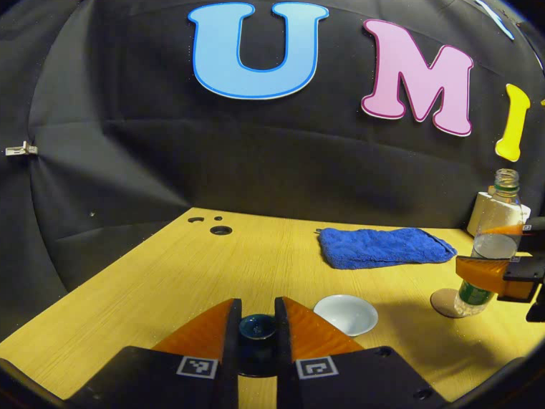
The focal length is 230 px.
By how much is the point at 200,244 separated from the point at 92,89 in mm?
613

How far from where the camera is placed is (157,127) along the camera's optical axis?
0.544m

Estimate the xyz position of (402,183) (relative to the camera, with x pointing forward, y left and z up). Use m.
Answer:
(0.577, -0.365, 0.062)

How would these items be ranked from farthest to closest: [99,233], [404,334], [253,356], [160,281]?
[99,233] → [160,281] → [404,334] → [253,356]

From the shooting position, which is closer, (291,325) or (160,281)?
(291,325)

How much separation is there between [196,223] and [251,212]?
16.7 centimetres

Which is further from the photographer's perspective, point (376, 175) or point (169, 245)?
point (376, 175)

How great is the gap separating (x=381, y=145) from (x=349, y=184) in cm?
14.8

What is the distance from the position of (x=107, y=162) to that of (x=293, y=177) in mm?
550

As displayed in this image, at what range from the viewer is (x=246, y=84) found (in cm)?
46.8

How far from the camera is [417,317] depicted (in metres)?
0.267

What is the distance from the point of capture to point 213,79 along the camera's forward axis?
0.461 meters

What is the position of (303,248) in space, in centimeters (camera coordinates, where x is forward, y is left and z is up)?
(53.9, -7.3, -11.7)

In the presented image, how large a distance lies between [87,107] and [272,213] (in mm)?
683

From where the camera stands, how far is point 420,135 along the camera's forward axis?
494 millimetres

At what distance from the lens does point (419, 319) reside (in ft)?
0.860

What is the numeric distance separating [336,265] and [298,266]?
0.077 metres

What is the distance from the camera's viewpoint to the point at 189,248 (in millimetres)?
478

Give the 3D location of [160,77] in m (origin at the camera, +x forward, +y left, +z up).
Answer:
(0.463, 0.284, 0.371)

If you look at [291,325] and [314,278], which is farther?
[314,278]

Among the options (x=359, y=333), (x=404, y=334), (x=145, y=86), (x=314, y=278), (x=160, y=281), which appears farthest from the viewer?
(x=145, y=86)

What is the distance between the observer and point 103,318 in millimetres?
214

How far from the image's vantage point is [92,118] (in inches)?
18.98
